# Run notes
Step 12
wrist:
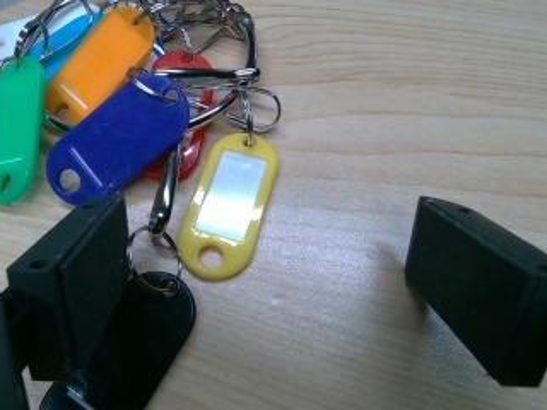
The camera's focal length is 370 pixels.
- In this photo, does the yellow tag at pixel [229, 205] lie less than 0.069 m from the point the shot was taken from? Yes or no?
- no
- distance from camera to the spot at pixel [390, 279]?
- Its depth is about 0.106 m.
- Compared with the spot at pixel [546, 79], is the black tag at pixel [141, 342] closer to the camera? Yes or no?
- yes
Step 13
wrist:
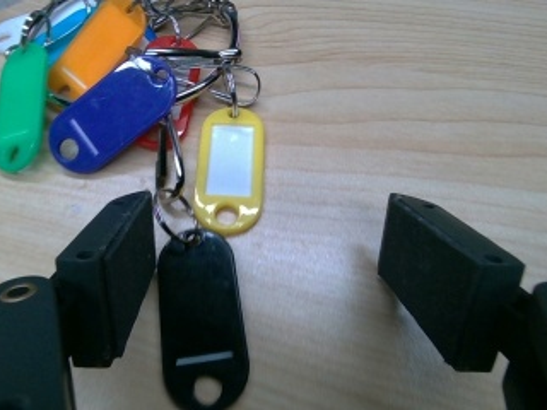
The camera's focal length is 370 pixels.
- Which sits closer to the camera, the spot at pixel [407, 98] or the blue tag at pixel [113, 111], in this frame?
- Should be the blue tag at pixel [113, 111].
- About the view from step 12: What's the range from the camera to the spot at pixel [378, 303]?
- Roughly 0.102 m from the viewpoint.
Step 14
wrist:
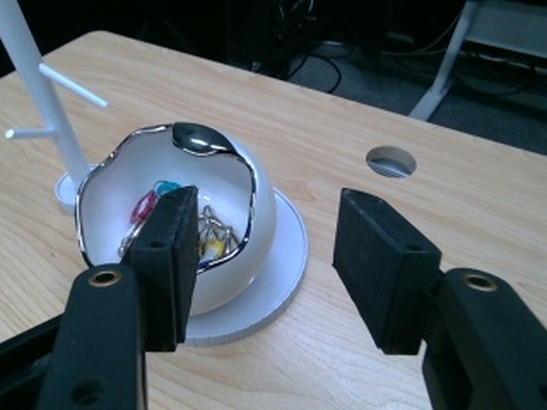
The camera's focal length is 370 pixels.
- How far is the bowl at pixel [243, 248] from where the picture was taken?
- Approximately 0.211 m.
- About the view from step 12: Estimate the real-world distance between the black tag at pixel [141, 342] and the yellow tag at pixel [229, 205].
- I get 0.043 m.
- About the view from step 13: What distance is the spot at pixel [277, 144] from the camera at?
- Looks like 0.130 m.
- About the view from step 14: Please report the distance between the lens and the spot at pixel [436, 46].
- Around 1.730 m.
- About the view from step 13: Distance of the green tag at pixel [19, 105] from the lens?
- Approximately 0.117 m.
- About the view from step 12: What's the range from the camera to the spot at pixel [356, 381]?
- Maybe 0.093 m.
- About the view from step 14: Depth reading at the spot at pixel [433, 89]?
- Close to 1.579 m.
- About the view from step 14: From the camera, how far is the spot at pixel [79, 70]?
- About 0.522 m from the camera.
